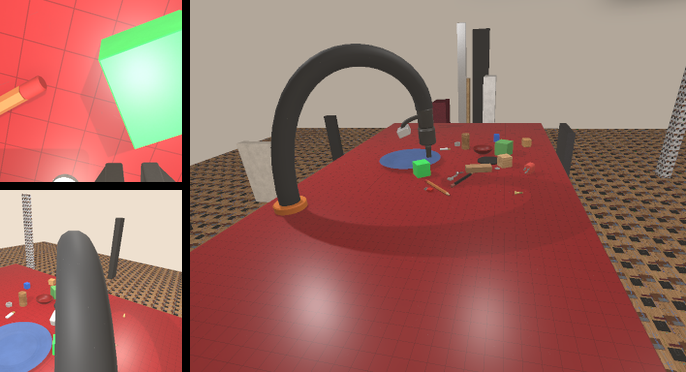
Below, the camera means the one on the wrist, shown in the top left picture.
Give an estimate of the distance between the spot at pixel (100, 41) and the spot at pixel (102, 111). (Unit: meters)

0.05 meters

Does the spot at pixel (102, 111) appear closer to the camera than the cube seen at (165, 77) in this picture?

No

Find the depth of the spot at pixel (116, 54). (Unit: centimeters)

11 centimeters

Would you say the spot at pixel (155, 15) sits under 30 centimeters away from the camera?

Yes

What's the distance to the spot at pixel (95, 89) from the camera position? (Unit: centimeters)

17 centimeters

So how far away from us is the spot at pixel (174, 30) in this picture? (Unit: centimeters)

11 centimeters

